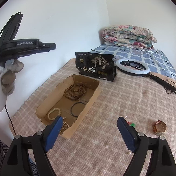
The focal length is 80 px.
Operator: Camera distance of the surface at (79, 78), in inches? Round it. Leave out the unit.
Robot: 16
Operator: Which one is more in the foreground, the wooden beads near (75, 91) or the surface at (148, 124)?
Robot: surface at (148, 124)
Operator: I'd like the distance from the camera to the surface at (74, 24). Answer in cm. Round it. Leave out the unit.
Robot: 61
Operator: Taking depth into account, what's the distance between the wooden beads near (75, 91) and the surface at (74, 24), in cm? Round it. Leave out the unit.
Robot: 65
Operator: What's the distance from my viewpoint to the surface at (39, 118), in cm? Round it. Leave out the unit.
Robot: 25
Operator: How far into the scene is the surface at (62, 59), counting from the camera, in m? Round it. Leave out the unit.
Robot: 0.65
